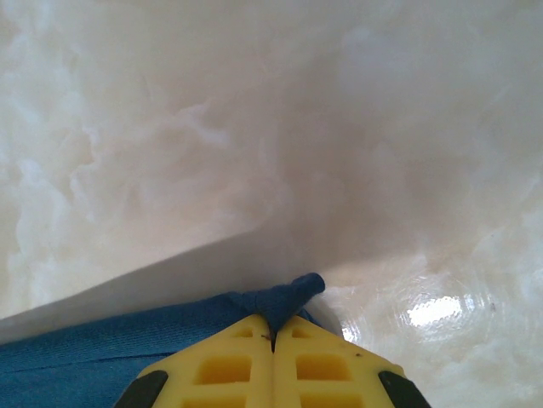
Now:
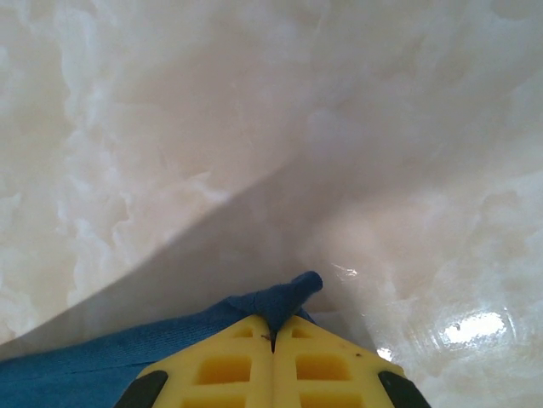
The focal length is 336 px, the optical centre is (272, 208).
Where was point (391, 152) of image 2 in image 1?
[446, 90]
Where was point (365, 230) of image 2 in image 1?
[400, 189]
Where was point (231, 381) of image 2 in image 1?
on the gripper
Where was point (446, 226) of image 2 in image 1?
[498, 187]
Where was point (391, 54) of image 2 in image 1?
out of view
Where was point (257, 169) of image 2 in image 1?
[270, 104]
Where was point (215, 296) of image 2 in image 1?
[204, 265]
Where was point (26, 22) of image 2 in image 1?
out of view
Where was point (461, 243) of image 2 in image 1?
[513, 209]
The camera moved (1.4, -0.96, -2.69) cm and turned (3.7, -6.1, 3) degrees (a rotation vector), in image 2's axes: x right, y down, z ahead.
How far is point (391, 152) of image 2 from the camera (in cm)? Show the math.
Same point in image 1: (446, 90)
Lens distortion: small
Corrected for the turn = (446, 90) rotated by (-3.7, 6.1, -3) degrees = (483, 97)
Parallax in x = 483 - 391 = 92 px
Pixels from centre = 483 - 272 = 211 px
Depth = (focal length * move right - pixels from centre * move ahead) / parallax = (336 * 1.4 - 211 * (-2.69)) / 92 = (470.4 - (-567.59)) / 92 = 1037.99 / 92 = 11.3 cm
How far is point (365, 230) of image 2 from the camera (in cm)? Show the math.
Same point in image 1: (400, 189)
Lens distortion: small
Corrected for the turn = (400, 189) rotated by (-3.7, 6.1, -3) degrees = (442, 202)
Parallax in x = 442 - 365 = 77 px
Pixels from centre = 442 - 272 = 170 px
Depth = (focal length * move right - pixels from centre * move ahead) / parallax = (336 * 1.4 - 170 * (-2.69)) / 77 = (470.4 - (-457.3)) / 77 = 927.7 / 77 = 12.0 cm
